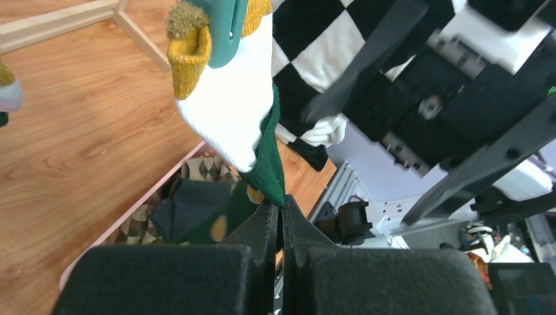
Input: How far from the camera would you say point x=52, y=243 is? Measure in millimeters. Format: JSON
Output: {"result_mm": 342}
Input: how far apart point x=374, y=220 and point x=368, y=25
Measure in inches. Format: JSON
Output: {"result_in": 14.9}
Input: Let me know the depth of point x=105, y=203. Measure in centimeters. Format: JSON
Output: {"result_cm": 39.8}
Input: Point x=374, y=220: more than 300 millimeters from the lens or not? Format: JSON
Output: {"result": true}
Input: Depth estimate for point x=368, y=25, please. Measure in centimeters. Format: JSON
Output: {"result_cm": 52.9}
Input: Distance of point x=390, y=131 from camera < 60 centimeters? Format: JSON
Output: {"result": true}
